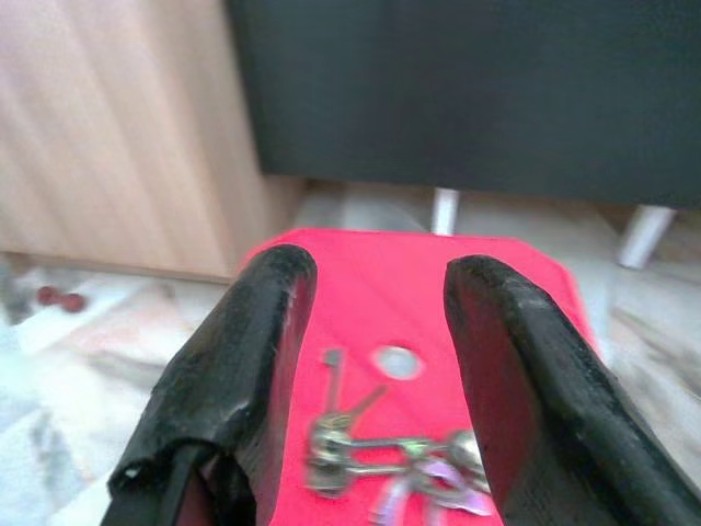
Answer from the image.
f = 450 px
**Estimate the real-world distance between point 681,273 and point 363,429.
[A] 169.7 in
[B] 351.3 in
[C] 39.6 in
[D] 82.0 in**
C

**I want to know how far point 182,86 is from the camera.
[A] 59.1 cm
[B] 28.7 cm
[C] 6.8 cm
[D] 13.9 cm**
A

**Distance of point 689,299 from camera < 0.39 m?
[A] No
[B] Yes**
A

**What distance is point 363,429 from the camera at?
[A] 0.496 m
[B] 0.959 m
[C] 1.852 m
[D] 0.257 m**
D

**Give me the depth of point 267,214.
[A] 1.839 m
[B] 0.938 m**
B

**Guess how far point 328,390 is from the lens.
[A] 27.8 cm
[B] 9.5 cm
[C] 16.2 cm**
A

